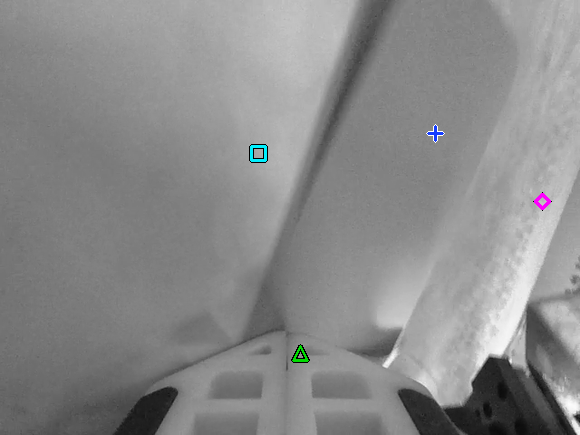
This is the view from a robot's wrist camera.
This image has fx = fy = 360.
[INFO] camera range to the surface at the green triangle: 8 cm
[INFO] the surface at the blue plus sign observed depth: 12 cm
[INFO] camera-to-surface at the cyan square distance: 7 cm
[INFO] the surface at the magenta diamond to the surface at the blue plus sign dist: 30 cm
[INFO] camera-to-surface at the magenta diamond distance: 34 cm
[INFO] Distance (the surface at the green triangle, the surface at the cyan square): 4 cm
